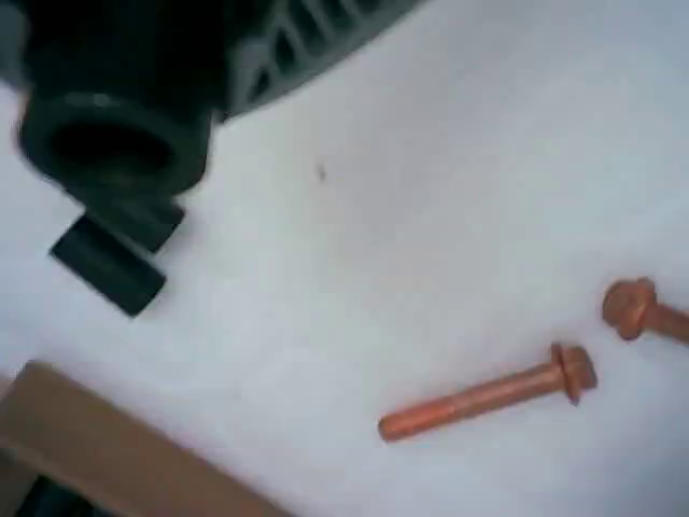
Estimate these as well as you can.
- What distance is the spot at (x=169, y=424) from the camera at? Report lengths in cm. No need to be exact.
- Approx. 27 centimetres
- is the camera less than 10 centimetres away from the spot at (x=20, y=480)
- Nope
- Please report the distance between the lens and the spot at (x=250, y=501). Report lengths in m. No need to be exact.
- Approx. 0.26 metres
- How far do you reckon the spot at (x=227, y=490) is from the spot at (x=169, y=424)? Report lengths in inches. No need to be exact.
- Approx. 2 inches
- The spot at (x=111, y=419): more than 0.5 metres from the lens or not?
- Nope
